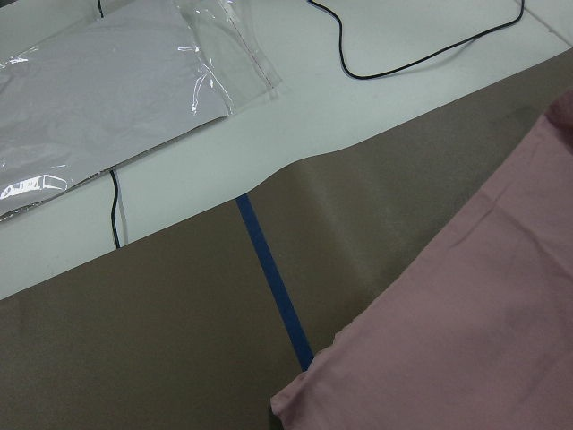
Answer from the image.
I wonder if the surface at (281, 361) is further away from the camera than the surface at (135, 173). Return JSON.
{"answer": false}
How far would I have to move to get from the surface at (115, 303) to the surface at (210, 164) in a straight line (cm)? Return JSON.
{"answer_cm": 22.5}
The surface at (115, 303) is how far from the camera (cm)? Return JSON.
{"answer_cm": 30.8}
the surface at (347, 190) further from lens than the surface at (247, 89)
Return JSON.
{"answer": false}
